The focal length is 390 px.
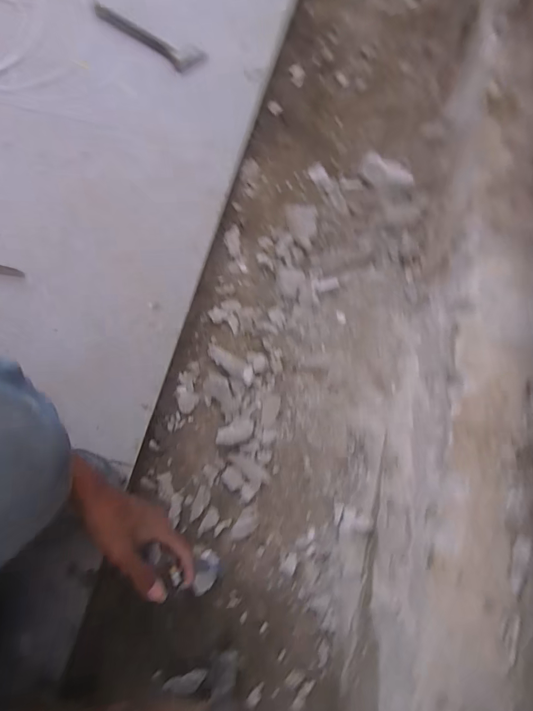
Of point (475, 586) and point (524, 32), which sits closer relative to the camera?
point (475, 586)

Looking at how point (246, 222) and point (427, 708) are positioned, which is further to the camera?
point (246, 222)

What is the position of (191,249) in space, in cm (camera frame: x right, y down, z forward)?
(-13.4, -18.3, 67.0)

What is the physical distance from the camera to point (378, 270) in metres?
0.722

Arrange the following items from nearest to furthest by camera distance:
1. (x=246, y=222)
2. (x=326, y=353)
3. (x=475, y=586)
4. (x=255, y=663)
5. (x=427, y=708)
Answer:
(x=427, y=708)
(x=475, y=586)
(x=255, y=663)
(x=326, y=353)
(x=246, y=222)

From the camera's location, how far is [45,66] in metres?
0.788

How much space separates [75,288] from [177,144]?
35.3 cm

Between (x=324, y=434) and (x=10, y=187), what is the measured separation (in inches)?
28.19

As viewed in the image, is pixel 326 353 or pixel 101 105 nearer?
pixel 326 353

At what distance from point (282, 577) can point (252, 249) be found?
0.548 m

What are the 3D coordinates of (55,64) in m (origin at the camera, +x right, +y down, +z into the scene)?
(-0.452, -0.620, 0.804)

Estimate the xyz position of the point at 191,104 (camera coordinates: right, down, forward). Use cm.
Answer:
(-15.2, -49.8, 77.2)

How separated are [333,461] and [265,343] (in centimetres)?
21.9

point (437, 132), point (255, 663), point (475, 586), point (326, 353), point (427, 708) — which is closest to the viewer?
point (427, 708)

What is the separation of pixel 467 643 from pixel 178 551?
0.310 m

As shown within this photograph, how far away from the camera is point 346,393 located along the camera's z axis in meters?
0.645

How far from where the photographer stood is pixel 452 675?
0.396 metres

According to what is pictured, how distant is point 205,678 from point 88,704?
0.147 m

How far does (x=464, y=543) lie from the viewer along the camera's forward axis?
44.9 cm

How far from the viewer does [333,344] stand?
26.02 inches

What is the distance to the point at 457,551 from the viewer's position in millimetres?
450

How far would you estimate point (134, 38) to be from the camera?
0.834m

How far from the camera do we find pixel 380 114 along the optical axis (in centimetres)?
87.2
